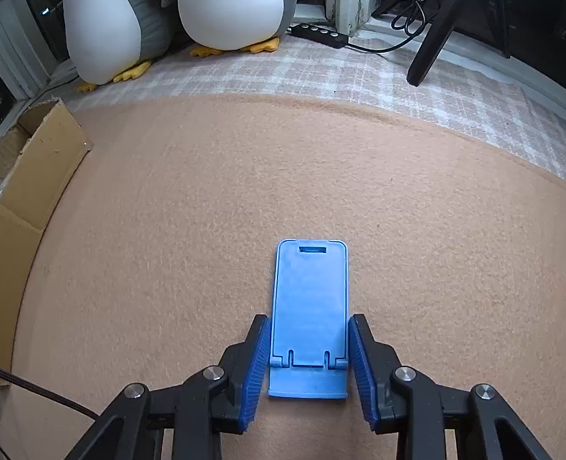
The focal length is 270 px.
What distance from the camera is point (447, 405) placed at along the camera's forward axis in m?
0.056

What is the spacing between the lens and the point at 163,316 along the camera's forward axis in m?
0.131

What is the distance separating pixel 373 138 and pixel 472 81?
6.92 inches

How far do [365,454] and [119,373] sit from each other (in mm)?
139

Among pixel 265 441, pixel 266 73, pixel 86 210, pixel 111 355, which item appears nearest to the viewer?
pixel 265 441

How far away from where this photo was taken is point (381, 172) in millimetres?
156

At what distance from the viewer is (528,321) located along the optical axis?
0.338 ft

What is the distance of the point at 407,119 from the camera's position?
176 mm

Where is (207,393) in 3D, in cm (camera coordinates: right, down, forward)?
(-2.3, 4.6, 6.5)

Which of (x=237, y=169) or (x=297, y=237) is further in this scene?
(x=237, y=169)

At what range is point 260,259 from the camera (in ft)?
0.458

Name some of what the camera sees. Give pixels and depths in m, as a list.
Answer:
- tan felt mat (439, 233): 0.135 m
- blue plastic phone stand (310, 311): 0.119 m

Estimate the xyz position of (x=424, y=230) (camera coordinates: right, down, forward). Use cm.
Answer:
(7.9, -0.1, 13.6)

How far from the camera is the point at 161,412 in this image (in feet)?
0.199

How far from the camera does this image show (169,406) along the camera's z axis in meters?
0.063

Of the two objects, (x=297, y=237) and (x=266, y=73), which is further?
(x=266, y=73)

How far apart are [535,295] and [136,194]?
273mm

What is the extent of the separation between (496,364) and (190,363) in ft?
0.535
